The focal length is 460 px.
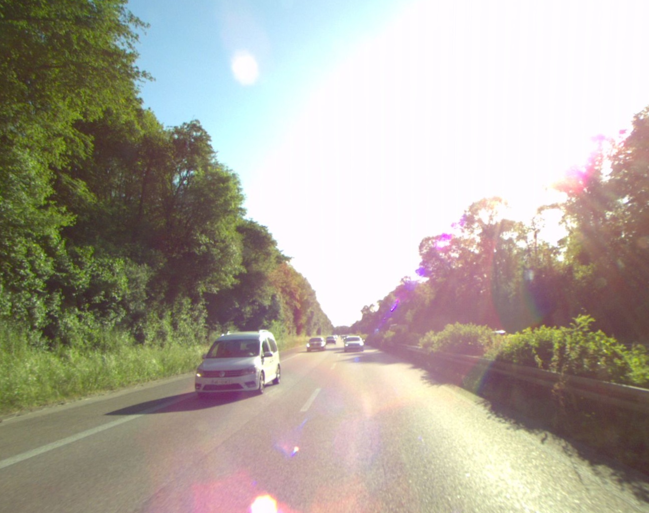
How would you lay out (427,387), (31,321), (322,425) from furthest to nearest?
(31,321), (427,387), (322,425)

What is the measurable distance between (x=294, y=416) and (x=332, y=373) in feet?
32.3

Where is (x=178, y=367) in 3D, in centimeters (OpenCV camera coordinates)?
(-631, 497, 2043)

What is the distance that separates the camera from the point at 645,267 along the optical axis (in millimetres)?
31512

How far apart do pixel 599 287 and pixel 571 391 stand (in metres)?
34.6

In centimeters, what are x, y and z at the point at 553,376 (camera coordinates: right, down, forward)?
(455, 234, 834)

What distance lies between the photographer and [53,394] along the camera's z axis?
12.5 metres

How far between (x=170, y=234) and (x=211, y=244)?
6.78m

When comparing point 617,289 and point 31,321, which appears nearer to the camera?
point 31,321

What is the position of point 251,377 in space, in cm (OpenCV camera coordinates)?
(-191, 330, 1227)

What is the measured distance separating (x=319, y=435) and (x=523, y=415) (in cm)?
387

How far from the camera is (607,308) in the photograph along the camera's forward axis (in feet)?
114

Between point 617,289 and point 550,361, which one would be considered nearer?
point 550,361

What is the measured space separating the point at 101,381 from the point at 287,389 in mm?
5765

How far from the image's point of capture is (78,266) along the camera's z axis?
70.2 feet

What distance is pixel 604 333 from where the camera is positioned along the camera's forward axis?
112 feet

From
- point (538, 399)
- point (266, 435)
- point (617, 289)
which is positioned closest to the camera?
point (266, 435)

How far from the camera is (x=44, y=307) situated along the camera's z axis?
18.1 meters

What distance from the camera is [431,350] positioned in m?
19.6

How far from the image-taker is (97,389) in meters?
14.2

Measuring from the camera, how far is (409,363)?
2304 centimetres

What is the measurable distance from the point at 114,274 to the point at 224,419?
16.3 m
